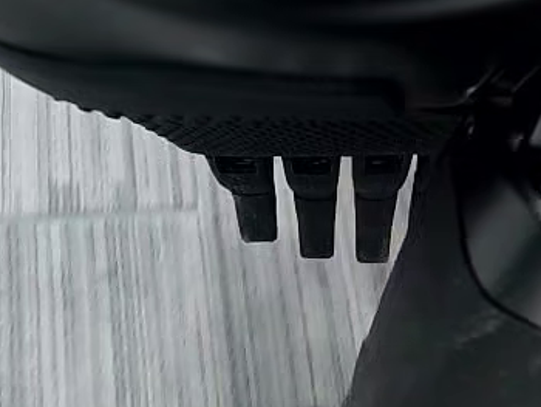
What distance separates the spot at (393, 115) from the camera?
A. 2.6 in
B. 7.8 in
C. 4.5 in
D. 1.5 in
A
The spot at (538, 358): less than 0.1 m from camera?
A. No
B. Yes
B
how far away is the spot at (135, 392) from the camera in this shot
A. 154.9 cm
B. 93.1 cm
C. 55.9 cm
C
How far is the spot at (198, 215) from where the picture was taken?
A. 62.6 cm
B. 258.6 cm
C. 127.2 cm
A
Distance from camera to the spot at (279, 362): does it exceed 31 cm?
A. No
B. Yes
B
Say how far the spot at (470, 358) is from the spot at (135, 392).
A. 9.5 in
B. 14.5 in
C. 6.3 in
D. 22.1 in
D
